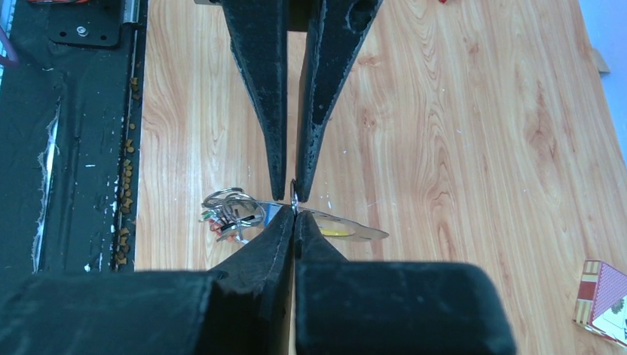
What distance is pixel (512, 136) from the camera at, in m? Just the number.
0.475
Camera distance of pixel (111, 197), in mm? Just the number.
333
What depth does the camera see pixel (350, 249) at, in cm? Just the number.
38.0
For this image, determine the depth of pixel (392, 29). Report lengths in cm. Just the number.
46.8
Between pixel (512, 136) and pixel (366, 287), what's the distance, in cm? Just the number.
53.2
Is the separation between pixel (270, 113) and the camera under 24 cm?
yes
